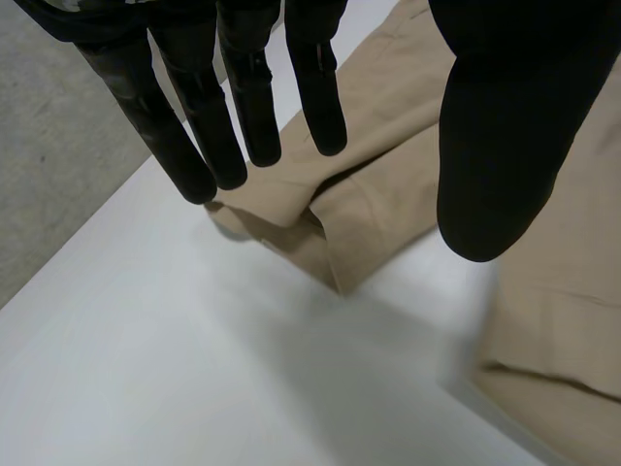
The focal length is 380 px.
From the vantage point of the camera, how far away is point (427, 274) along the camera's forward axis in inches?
8.19

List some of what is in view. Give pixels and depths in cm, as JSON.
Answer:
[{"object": "shorts", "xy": [378, 194], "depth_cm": 26.0}]

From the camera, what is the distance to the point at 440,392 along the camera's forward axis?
0.551 ft

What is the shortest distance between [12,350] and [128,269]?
172 millimetres

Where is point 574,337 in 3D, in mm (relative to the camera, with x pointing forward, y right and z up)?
(152, 106, -41)

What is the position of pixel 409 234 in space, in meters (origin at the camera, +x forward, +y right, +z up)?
(0.231, 0.060, 0.001)

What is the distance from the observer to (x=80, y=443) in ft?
0.869

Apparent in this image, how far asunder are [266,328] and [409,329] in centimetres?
9.4

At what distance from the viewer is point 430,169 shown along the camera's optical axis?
0.827ft

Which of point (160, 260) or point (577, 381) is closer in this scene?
point (577, 381)

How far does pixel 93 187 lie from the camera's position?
0.576 m

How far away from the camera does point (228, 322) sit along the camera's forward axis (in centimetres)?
26.4

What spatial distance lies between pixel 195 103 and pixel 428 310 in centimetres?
14.6

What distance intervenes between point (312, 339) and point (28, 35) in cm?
55.4

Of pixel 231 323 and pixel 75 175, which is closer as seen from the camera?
pixel 231 323

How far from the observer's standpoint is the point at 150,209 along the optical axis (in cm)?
47.0

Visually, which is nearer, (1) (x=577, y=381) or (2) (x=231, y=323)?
(1) (x=577, y=381)

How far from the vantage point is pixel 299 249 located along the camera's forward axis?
0.894ft
